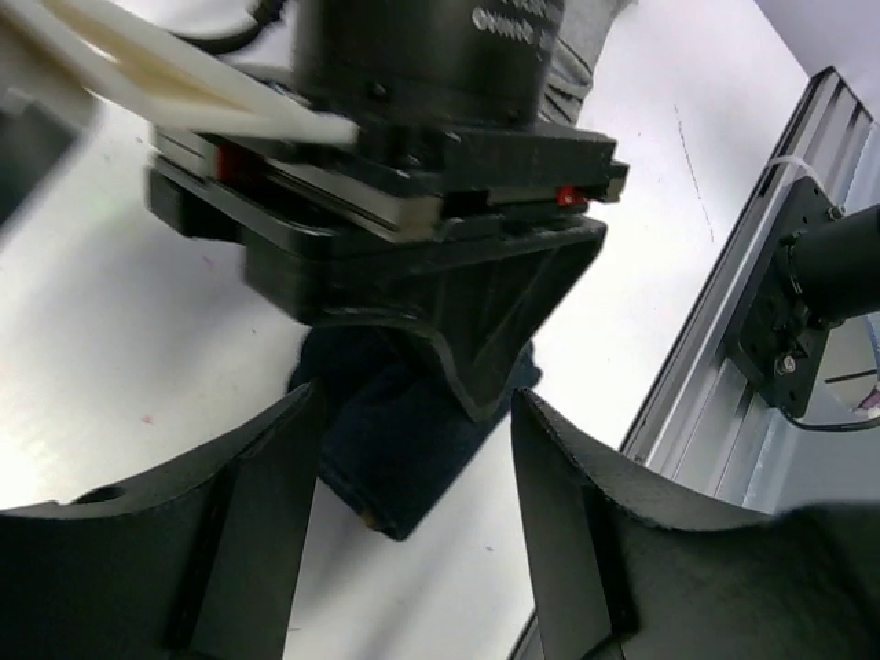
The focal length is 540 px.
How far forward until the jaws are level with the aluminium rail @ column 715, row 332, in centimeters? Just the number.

12.4

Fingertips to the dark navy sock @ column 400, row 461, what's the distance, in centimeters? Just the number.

4.1

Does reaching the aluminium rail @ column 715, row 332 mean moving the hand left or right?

right

